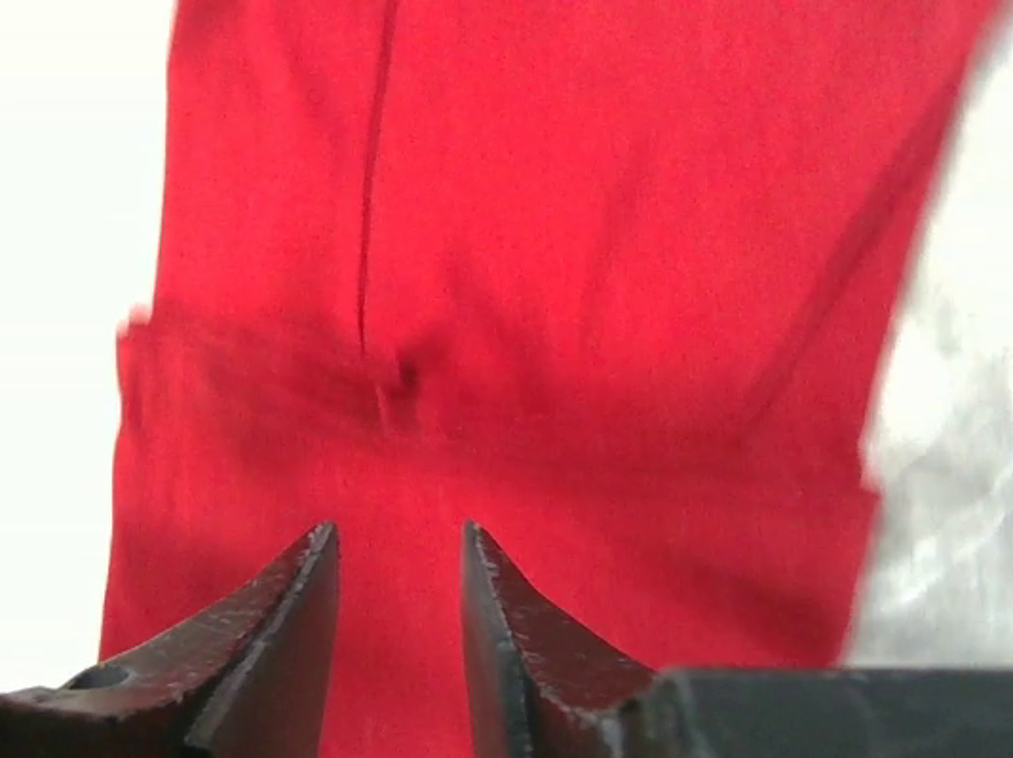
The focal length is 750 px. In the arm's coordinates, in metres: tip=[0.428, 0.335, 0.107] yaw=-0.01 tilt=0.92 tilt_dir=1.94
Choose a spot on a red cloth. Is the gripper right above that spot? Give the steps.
Red cloth: pixel (542, 270)
Spot straight below the gripper: (526, 505)
Error right in the picture: about 0.004 m
Error up in the picture: about 0.069 m
Picture right, in the arm's axes = (cos(yaw), sin(yaw)) = (cos(-0.01), sin(-0.01)) = (1.000, -0.010)
Picture up, in the arm's axes = (-sin(yaw), cos(yaw)) = (0.010, 1.000)
Move = error right * picture right + error up * picture up = 0.004 * (1.000, -0.010) + 0.069 * (0.010, 1.000) = (0.005, 0.069) m
Goal = tip + move = (0.428, 0.335) + (0.005, 0.069) = (0.433, 0.404) m
Distance to move = sqrt(0.005^2 + 0.069^2) = 0.069 m
Lined up (within 0.02 m)? 0.069 >= 0.02, so no
